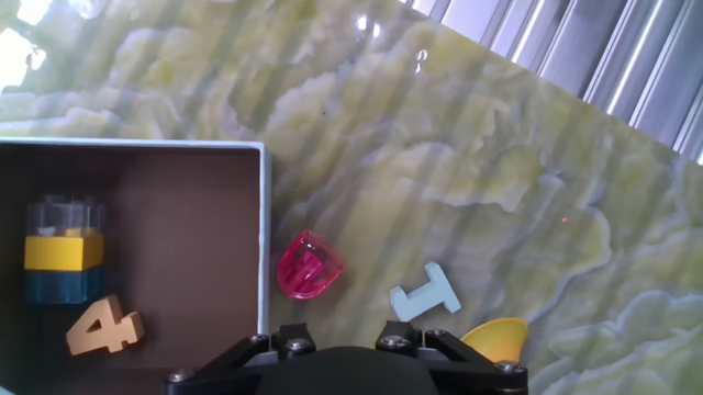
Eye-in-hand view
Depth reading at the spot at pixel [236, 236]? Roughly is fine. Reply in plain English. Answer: I'd say 33cm.
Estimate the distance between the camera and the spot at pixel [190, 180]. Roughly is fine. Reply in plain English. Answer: It's 32cm away.
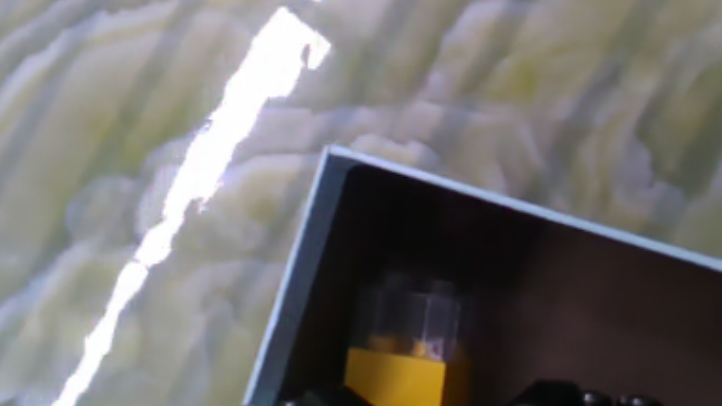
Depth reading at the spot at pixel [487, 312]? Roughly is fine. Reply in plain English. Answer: I'd say 29cm.
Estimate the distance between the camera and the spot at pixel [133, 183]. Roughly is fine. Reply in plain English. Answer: It's 35cm away.
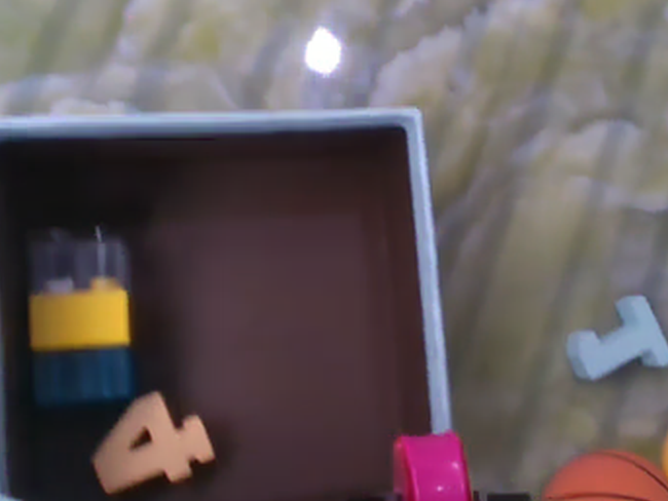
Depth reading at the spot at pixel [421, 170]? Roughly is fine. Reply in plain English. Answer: I'd say 32cm.
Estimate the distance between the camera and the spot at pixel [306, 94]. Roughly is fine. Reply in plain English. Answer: It's 38cm away.
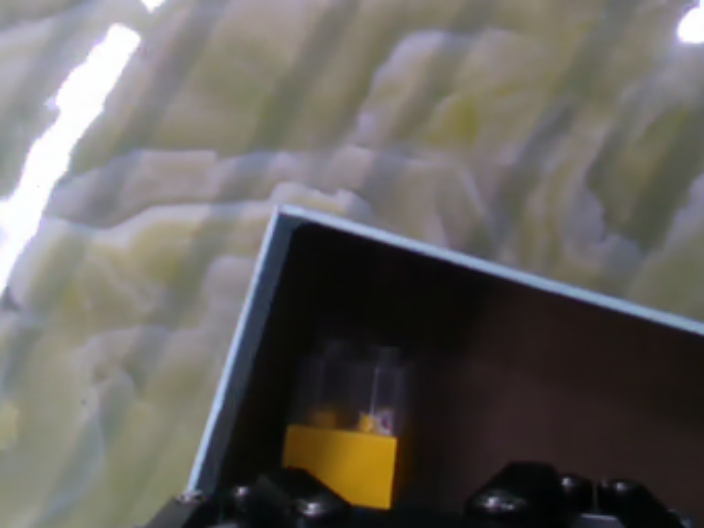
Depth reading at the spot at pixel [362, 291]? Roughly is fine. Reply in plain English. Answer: I'd say 30cm.
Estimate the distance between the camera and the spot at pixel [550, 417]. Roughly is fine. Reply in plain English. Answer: It's 28cm away.
